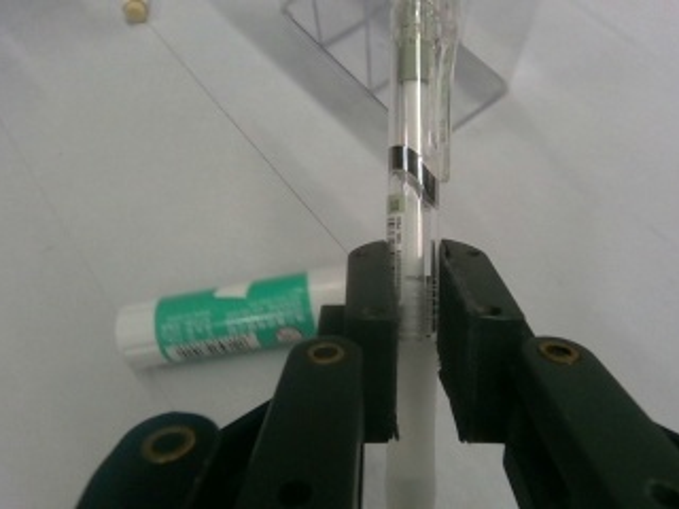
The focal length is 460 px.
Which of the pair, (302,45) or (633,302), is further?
(302,45)

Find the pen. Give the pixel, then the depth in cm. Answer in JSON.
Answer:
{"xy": [412, 179], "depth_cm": 8.3}

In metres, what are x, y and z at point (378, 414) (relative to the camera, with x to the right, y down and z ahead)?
(0.006, 0.025, 0.073)

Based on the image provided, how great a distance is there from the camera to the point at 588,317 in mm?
181

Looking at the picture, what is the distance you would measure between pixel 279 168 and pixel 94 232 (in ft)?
0.288

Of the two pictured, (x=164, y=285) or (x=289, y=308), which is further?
(x=164, y=285)

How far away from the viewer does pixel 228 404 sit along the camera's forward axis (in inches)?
7.13

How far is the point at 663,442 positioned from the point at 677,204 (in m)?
0.191

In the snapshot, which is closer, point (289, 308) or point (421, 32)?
point (421, 32)

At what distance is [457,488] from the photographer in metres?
0.163

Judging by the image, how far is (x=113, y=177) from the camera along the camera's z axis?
0.743 feet

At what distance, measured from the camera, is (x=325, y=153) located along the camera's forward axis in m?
0.221

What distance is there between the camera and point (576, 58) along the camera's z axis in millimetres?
231

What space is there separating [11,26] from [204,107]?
132 millimetres

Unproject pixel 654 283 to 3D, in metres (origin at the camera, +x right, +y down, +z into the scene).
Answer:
(0.132, 0.012, 0.183)

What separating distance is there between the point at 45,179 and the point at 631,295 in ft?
0.886

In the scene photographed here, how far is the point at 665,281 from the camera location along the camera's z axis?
183mm

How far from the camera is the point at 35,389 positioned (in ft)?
0.625
